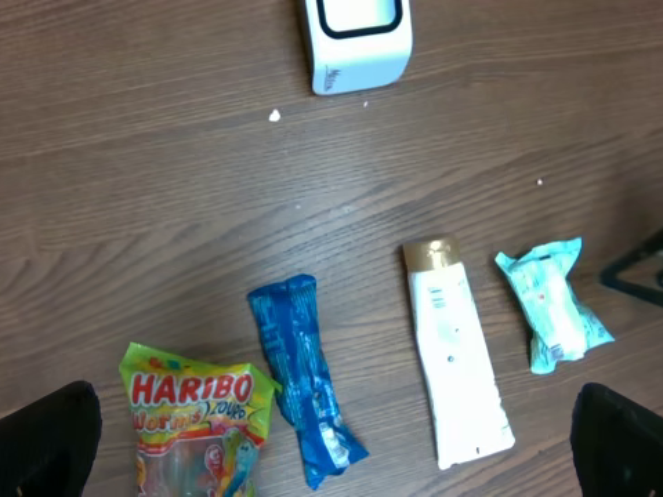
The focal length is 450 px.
**Question:** To drag the packet seen at <199, 401> toward the centre of the photo, which way should it be pulled, right or left?
Options: right | left
**Answer:** right

**Question:** To move the packet seen at <199, 401> farther from the frame's centre, would a right or left pan of the camera help?
Options: left | right
**Answer:** right

**Question:** Would a gripper nudging the white tube straight to the image's vertical midline push it left or right?
Options: right | left
**Answer:** left

**Question:** For the shortest reach from an image edge to the white tube, should the arm enter from the left or right edge?
Options: left | right
**Answer:** right

